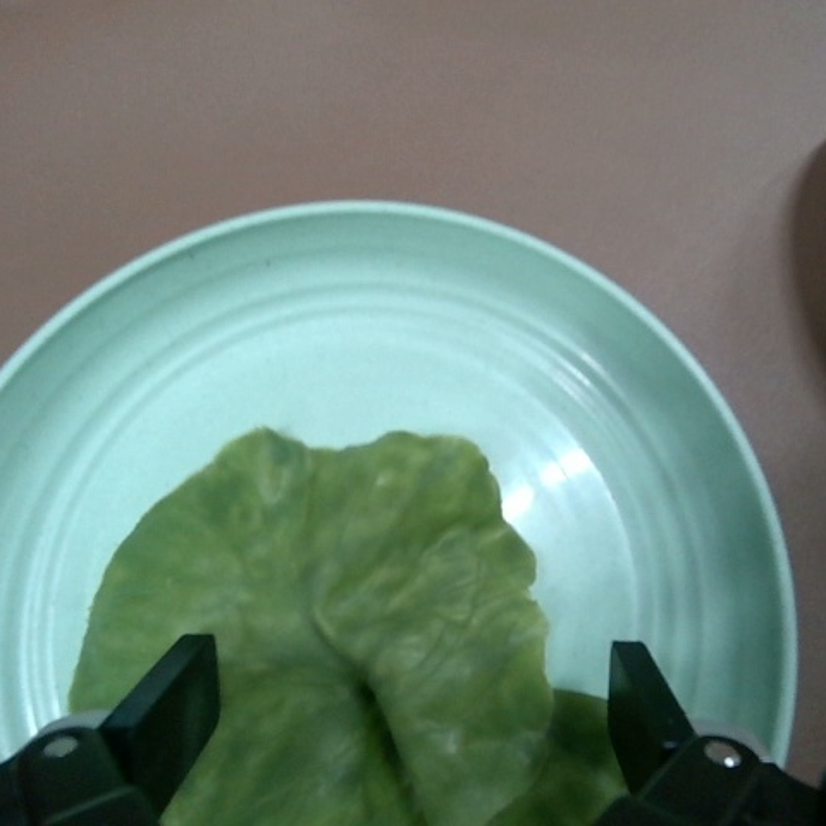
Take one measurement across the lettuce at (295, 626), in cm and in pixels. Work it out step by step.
Physical size ≈ 10.8 cm
Edges: (88, 626), (546, 626)
Size in pixels = 546 - 88 = 458 px
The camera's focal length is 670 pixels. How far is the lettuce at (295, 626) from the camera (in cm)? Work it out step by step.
Depth = focal length × physical size / size in pixels = 670 × 10.8 / 458 = 15.8 cm
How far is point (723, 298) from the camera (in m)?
0.221
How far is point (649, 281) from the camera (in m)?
0.220
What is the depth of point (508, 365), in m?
0.193
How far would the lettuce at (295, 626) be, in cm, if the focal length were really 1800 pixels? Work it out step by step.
Depth = focal length × physical size / size in pixels = 1800 × 10.8 / 458 = 42.4 cm
